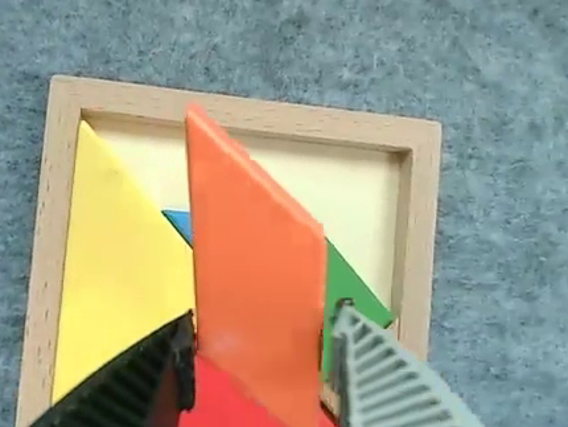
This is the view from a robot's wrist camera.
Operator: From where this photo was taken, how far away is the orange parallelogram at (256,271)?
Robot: The orange parallelogram at (256,271) sits about 11.6 centimeters away.
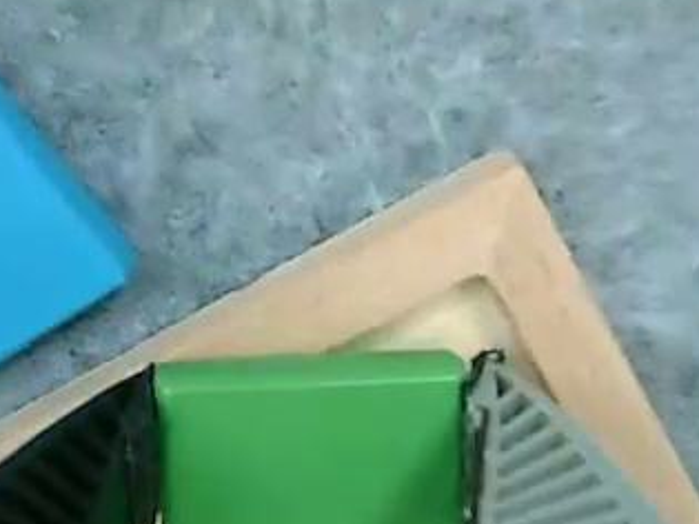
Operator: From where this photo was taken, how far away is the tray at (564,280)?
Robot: The tray at (564,280) sits about 12.2 centimeters away.
